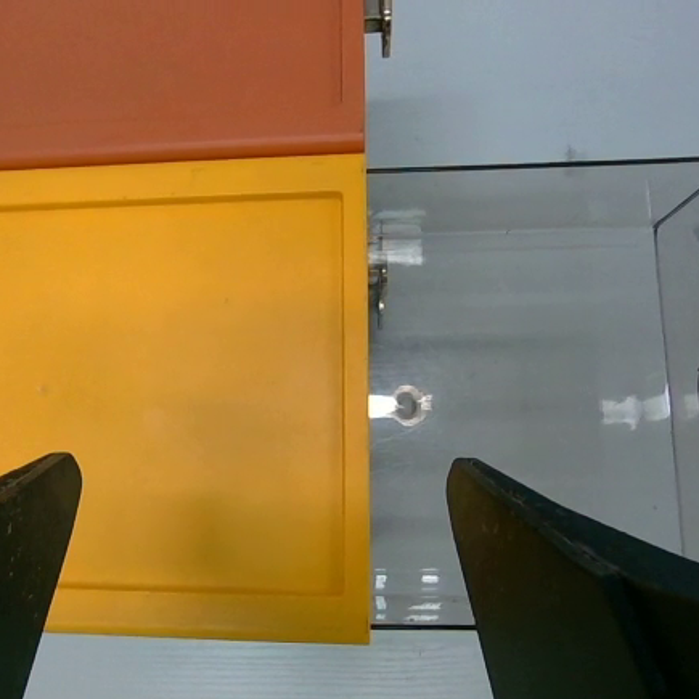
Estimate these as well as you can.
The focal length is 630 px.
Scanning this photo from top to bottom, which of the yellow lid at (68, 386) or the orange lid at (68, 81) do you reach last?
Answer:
the yellow lid
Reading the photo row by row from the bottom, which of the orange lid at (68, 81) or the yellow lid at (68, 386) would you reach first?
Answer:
the yellow lid
